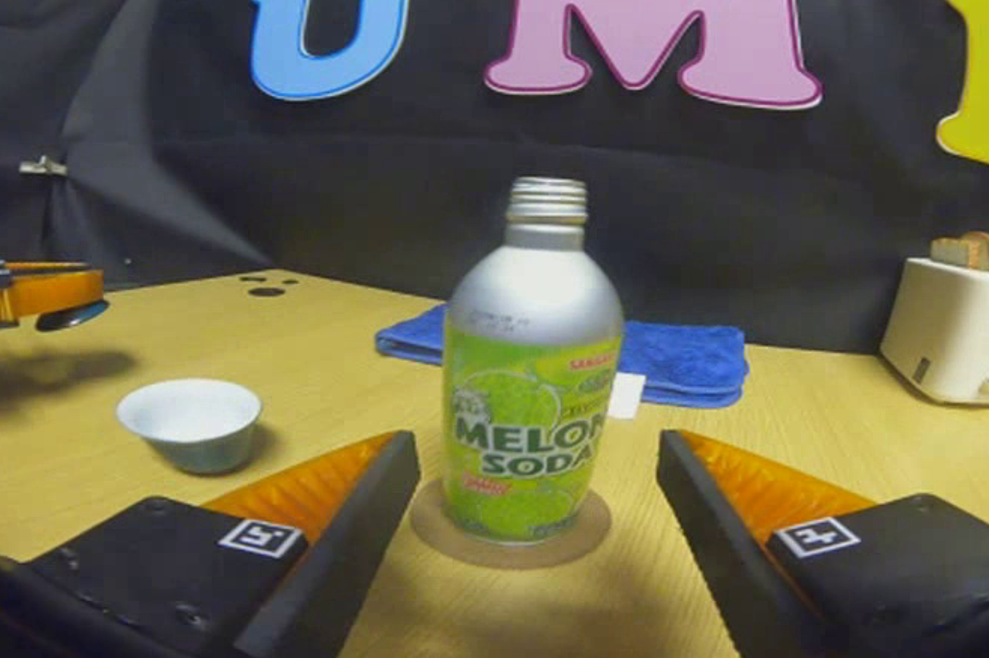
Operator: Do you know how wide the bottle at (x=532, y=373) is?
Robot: Something like 5.8 centimeters.
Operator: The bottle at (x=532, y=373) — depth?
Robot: 14.4 centimeters from the camera.
